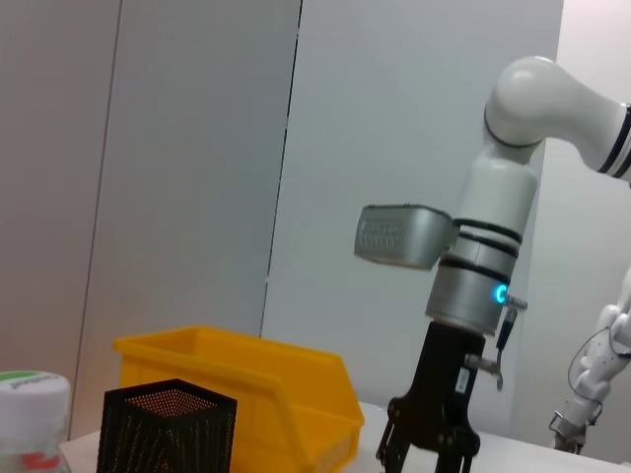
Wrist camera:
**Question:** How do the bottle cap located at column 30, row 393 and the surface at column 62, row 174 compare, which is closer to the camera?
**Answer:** The bottle cap located at column 30, row 393 is nearer the lens.

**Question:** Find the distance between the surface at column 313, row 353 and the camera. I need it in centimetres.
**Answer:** It's roughly 62.9 centimetres from the lens.

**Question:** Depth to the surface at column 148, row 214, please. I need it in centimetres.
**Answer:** Roughly 69.7 centimetres from the viewpoint.

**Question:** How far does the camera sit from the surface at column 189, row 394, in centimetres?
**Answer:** Maybe 49.7 centimetres.

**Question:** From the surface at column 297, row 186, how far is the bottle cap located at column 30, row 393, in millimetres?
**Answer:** Just about 776 millimetres.

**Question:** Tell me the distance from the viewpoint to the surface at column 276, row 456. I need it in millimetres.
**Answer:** Roughly 513 millimetres from the viewpoint.

